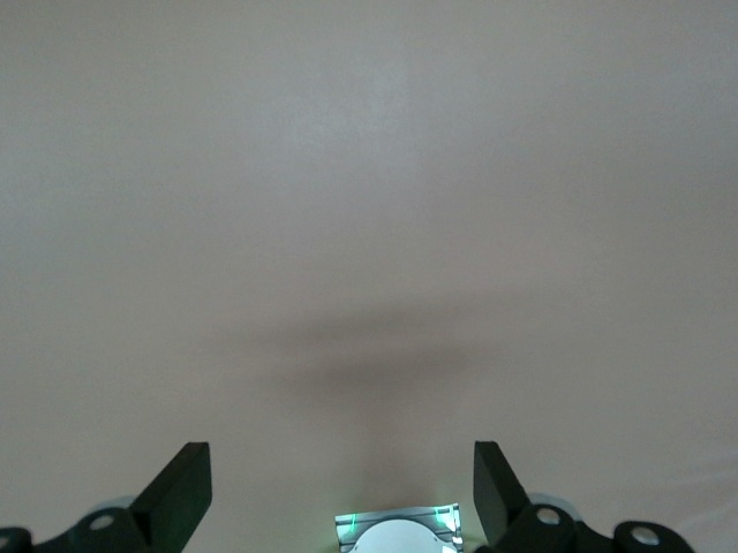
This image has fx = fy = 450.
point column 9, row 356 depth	61.4 cm
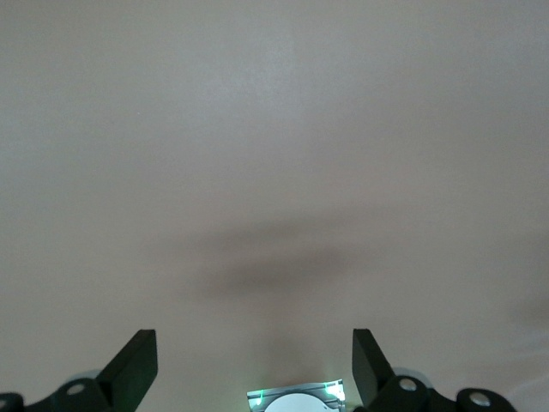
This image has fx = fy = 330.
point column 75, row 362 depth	65.4 cm
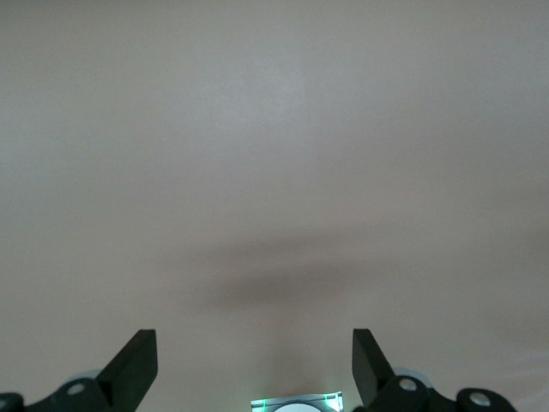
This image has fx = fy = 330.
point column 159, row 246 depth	58.5 cm
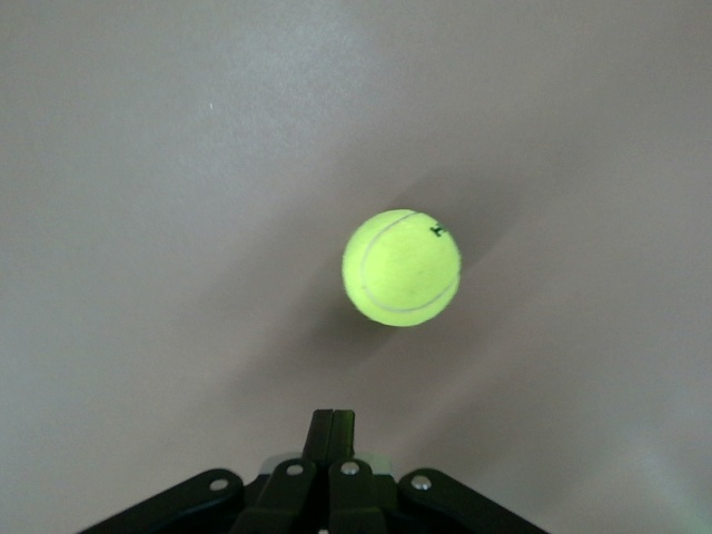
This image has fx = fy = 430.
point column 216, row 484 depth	10.8 cm
